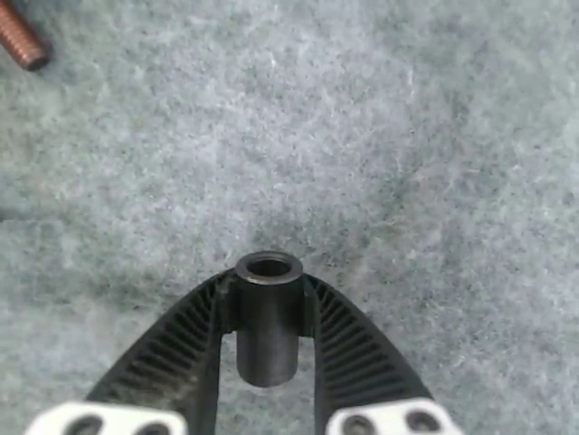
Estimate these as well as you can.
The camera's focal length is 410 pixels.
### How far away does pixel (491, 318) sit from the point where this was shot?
around 150 millimetres

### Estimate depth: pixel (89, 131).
around 135 millimetres

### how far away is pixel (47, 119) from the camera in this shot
around 133 millimetres

